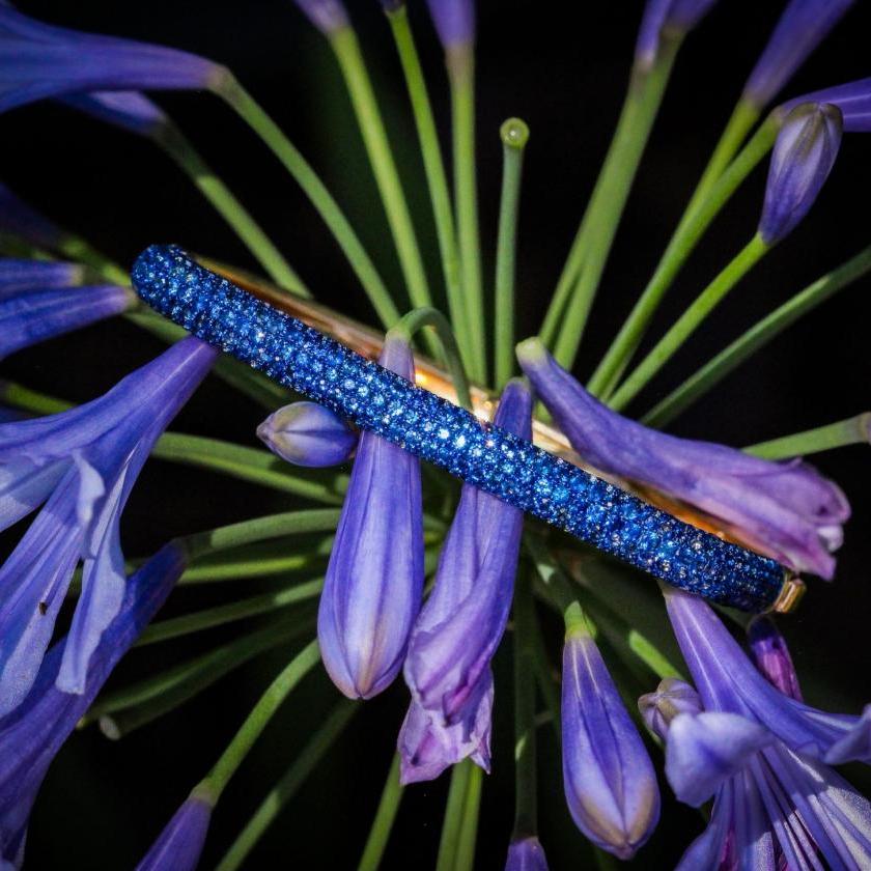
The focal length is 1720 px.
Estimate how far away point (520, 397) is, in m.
0.17
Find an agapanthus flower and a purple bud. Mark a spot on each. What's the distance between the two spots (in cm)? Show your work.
Agapanthus flower: pixel (464, 624), depth ≈ 14.4 cm
Purple bud: pixel (603, 755), depth ≈ 14.6 cm
Offset in the image plane ≈ 1.6 cm
Depth offset = 14.6 − 14.4 = 0.2 cm
Distance = √(offset in the image plane² + depth offset²) = √(1.6² + 0.2²) = 1.6 cm
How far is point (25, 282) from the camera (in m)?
0.18
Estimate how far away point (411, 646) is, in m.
0.14
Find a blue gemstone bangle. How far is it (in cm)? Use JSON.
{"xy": [453, 438], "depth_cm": 15.6}
